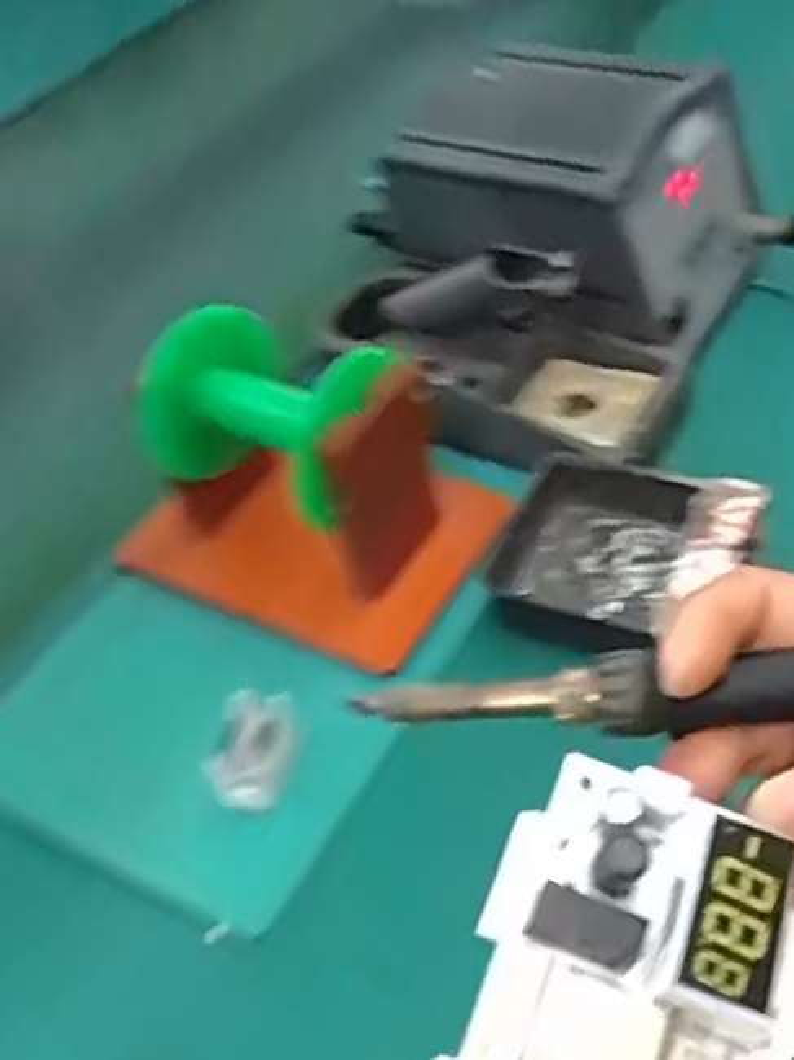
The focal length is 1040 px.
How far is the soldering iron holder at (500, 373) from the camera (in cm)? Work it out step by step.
Edges: (373, 280), (650, 449)
Actual size: about 14.6 cm
Apparent size = sqrt((650 - 373)^2 + (449 - 280)^2) = 324 px
Distance = focal length * actual size / apparent size = 1040 * 14.6 / 324 = 46.9 cm
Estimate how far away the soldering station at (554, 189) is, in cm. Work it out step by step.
Edges: (356, 218), (741, 218)
Actual size: about 19.0 cm
Apparent size = 741 - 356 = 385 px
Distance = focal length * actual size / apparent size = 1040 * 19.0 / 385 = 51.3 cm
